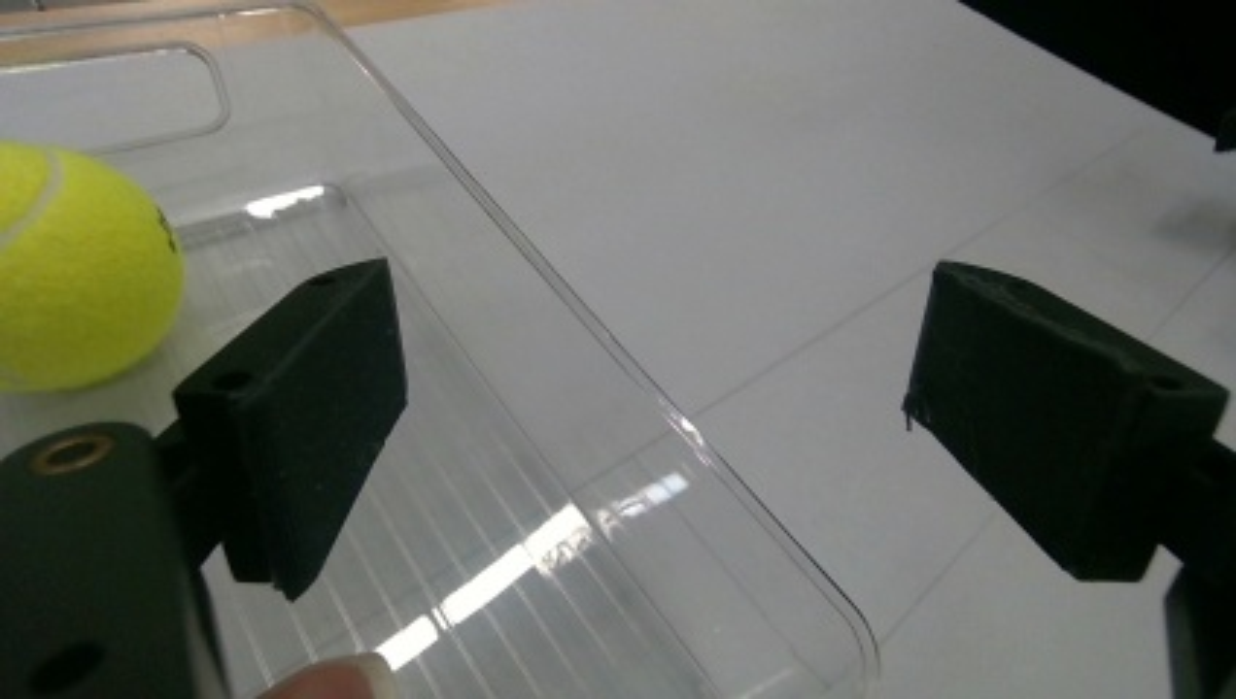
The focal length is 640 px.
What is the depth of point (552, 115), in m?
0.337
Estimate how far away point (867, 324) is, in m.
0.280
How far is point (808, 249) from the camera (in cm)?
30.7
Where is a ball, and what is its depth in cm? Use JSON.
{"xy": [71, 269], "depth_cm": 15.4}
